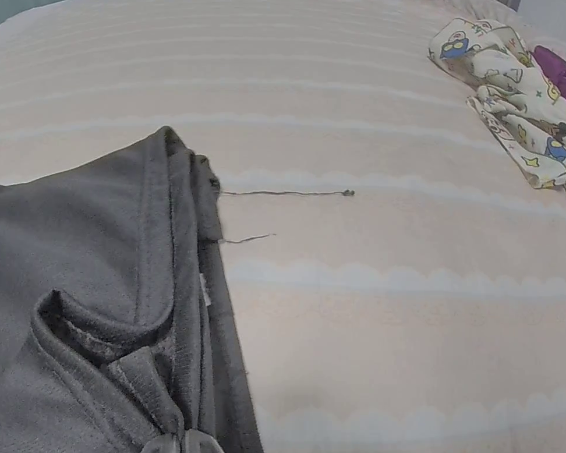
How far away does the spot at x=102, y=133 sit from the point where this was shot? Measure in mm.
223 millimetres

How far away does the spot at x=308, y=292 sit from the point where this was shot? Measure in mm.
155 millimetres

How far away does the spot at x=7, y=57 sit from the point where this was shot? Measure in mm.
391 millimetres

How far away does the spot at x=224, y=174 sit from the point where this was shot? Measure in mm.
203 millimetres

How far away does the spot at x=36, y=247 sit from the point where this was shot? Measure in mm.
122 millimetres

